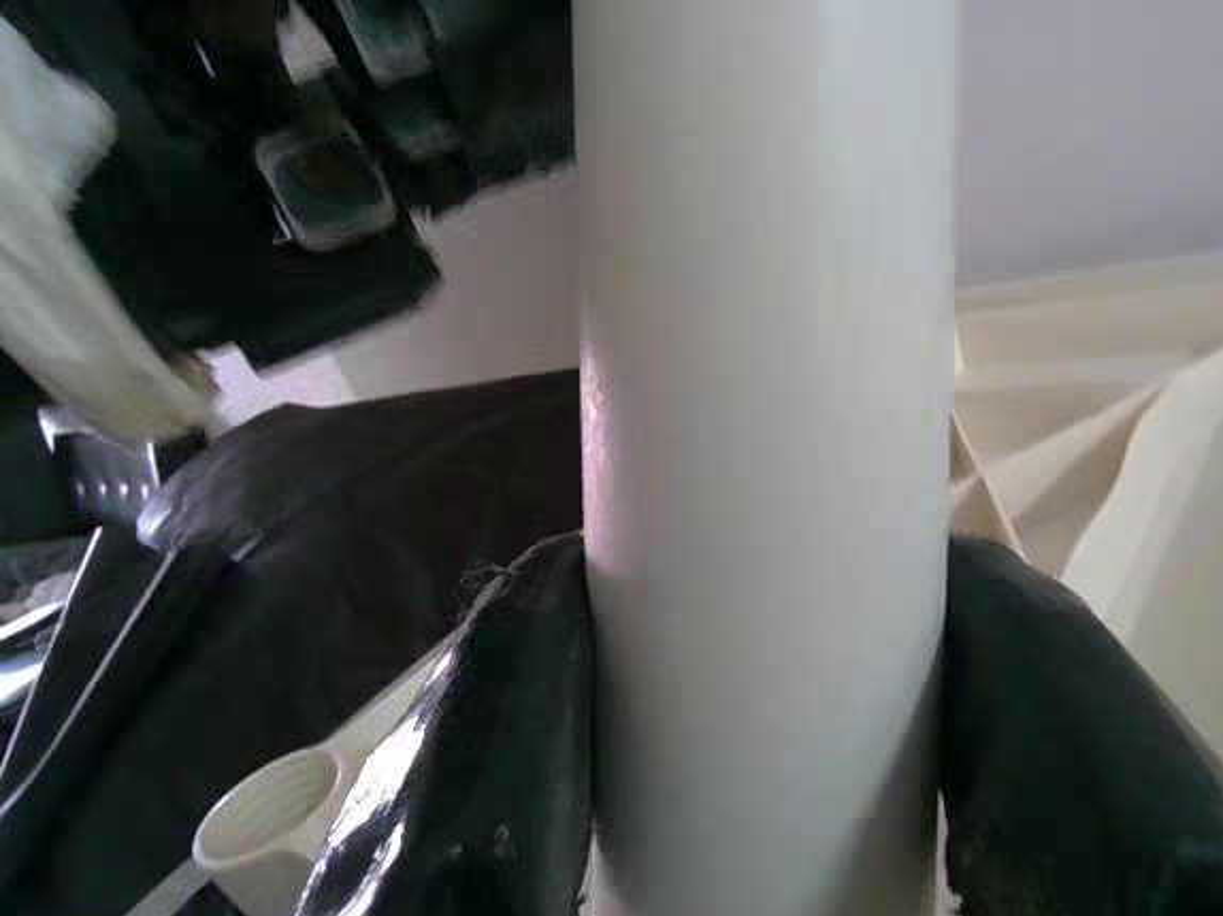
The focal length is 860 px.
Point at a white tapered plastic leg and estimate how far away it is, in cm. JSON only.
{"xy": [763, 139], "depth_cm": 6.4}
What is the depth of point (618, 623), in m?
0.076
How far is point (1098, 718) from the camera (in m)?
0.062
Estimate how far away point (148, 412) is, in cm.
9.2
